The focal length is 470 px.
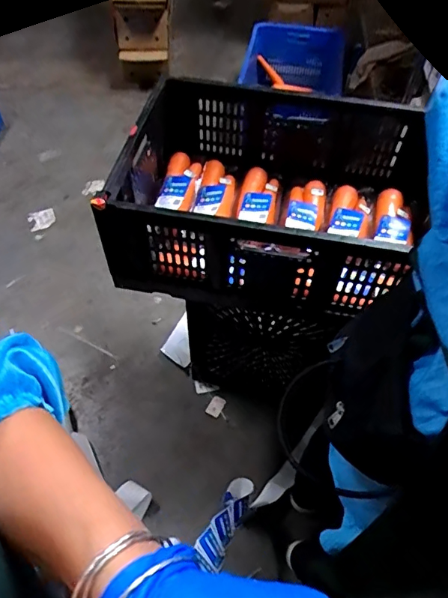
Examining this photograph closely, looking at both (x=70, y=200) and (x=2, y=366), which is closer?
(x=2, y=366)

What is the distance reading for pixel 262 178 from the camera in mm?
1014

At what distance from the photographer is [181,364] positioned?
1.427 metres

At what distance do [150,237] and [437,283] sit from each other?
502 millimetres

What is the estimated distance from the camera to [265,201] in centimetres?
97.4

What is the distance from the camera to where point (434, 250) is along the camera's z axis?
0.413 metres

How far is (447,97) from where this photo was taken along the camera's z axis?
336mm

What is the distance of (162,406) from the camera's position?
1.402m

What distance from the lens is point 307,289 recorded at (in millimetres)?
819

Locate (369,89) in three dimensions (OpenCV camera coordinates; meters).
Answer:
(0.509, -0.731, 1.655)

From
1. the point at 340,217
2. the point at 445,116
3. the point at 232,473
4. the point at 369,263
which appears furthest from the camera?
the point at 232,473

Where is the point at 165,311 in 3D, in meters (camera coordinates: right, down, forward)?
(-0.191, 0.041, 1.559)

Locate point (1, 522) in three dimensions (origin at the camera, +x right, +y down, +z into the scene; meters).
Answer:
(-0.111, 0.111, 0.236)

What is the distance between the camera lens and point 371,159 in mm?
1015

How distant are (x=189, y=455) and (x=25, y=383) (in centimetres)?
109.9

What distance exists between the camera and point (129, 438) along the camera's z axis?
53.59 inches

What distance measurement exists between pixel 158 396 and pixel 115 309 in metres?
0.326

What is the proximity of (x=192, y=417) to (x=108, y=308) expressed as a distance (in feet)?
1.494

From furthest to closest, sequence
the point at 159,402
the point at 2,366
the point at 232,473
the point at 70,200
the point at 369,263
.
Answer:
the point at 70,200 > the point at 159,402 > the point at 232,473 > the point at 369,263 > the point at 2,366

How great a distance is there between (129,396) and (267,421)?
427mm

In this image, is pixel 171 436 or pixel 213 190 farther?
pixel 171 436

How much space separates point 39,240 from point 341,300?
4.406ft

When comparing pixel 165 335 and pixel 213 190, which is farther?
pixel 165 335
